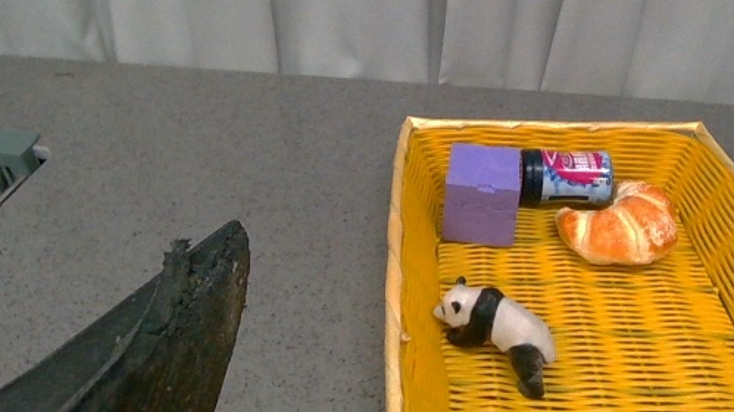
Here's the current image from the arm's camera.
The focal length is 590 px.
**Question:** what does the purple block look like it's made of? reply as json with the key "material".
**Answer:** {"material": "foam or painted wood"}

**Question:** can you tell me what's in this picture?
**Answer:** a yellow basket on a speckled grey surface holds a toy panda, a purple block, a small dark-lidded container and a croissant, with a dark gripper finger at the lower left and a pale curtain behind.

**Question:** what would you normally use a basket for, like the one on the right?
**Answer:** it's normally used for holding or carrying things.

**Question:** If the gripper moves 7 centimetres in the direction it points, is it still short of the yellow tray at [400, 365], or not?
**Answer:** yep

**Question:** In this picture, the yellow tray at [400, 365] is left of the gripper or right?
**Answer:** left

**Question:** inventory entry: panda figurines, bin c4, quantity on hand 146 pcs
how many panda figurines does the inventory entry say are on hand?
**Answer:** the entry lists 146 pcs on hand.

